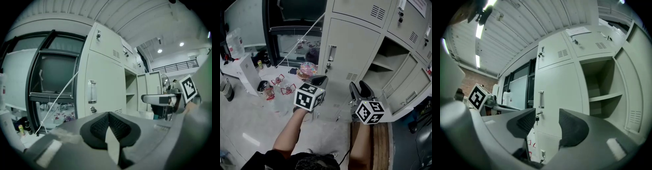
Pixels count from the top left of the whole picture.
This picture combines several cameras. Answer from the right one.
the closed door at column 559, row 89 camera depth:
0.9 ft.
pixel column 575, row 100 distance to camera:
0.7 ft.
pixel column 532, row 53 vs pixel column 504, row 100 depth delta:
1.5 ft.
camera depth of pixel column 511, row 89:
6.9 ft.
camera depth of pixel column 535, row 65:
5.7 ft.
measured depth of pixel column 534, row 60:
5.8 ft.
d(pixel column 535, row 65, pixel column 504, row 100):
4.9 ft.
